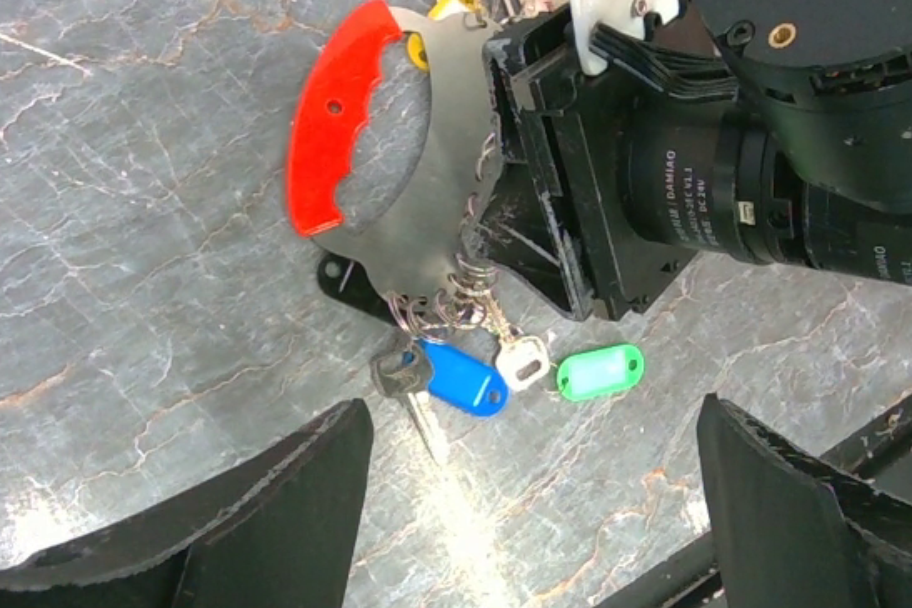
If a card slides sideways across the lens and the green tag @ (x=602, y=372) is still visible after the red grip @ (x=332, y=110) is hidden, which side did the card come from, left or right? Answer in JSON.
=> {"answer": "left"}
From the camera's angle, does the red grip head right if it's pushed at the green tag @ (x=602, y=372)? Answer in JSON.
=> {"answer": "yes"}
Suppose a haze effect is added that grows stronger toward the bottom of the picture; which of the green tag @ (x=602, y=372) or the red grip looks hazier? Answer in JSON.
=> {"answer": "the green tag"}
